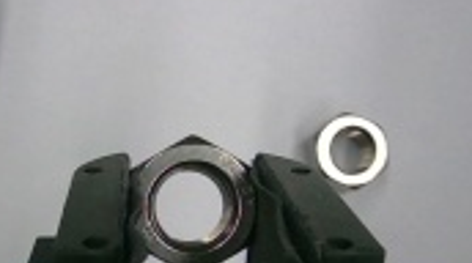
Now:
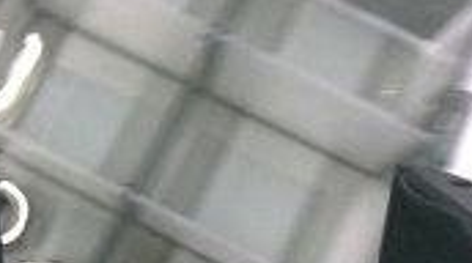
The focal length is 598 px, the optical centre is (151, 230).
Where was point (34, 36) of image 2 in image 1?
out of view
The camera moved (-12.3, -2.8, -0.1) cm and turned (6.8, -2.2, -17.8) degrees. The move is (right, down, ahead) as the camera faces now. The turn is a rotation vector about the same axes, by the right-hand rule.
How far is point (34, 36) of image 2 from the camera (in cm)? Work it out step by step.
Match in image 1: out of view, so can't triangulate
Estimated depth ≈ 20.0 cm
